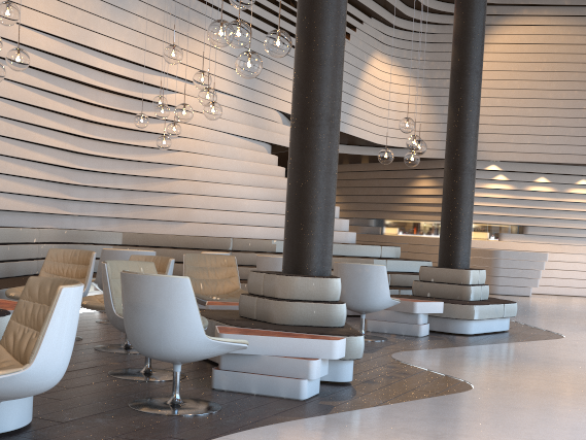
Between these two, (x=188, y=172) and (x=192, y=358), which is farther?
(x=188, y=172)

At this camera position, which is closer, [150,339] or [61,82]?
[150,339]

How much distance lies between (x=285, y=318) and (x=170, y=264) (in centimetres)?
128

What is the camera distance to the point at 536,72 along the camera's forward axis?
18370 millimetres

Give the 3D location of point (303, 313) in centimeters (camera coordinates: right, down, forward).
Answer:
(7, 67, 648)

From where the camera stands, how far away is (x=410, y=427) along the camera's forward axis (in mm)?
4910

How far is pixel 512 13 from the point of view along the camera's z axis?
60.2ft

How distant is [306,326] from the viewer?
6.50 metres

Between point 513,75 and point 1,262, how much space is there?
1227 cm

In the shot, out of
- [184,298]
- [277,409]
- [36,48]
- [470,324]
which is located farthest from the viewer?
[470,324]

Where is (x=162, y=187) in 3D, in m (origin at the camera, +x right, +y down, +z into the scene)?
(-1.67, -0.42, 11.58)

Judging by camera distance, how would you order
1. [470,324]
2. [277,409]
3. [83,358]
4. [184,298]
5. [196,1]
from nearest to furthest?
[184,298], [277,409], [83,358], [470,324], [196,1]

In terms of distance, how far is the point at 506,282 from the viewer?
725 inches

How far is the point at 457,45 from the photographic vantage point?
10.8 meters

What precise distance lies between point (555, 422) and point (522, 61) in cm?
1418

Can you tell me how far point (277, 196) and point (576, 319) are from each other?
15.2 ft

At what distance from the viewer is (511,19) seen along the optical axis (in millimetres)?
18423

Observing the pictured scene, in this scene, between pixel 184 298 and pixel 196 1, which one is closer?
pixel 184 298

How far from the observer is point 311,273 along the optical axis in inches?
265

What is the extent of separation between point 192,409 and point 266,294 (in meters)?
1.83

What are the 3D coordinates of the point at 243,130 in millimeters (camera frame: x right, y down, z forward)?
(-705, -1268, 12974)

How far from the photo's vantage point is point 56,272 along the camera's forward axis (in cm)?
803

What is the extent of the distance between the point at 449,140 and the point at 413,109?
803cm
